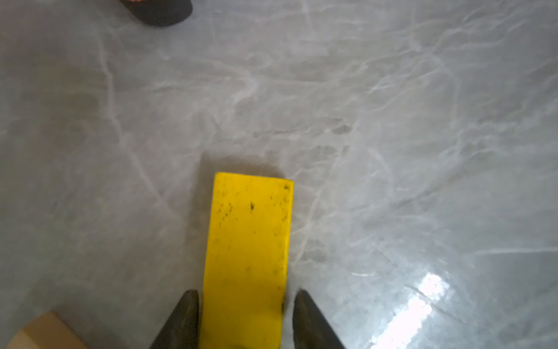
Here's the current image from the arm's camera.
[request] the yellow block at (248, 252) or point (490, 318) nearer to camera
[reply] the yellow block at (248, 252)
[request] Please give distance of point (510, 209) from the yellow block at (248, 252).
[reply] about 10.7 centimetres
[request] the depth at point (262, 335)?
[reply] about 8.9 centimetres
[request] Guess how far point (92, 95) is from the lens.
[reply] about 10.4 centimetres
[request] Estimate, in the real 3D scene, the distance from point (57, 234) to point (92, 95).
[reply] about 5.9 centimetres
[request] Please report the distance between the lens and point (451, 140).
[reply] about 11.7 centimetres
[request] Estimate how far from the lens point (381, 179) is.
[reply] about 11.4 centimetres
